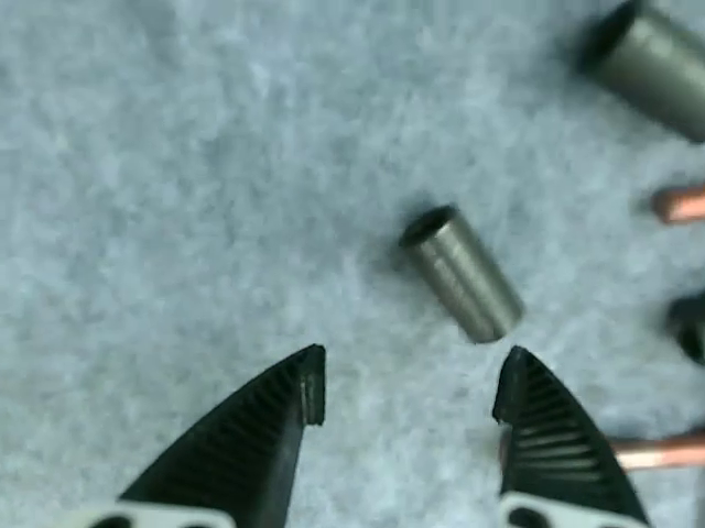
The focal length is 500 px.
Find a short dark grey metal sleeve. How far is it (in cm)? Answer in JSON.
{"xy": [462, 276], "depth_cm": 12.2}
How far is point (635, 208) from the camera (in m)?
0.133
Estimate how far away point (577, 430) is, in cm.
8.8
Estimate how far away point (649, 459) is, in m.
0.151
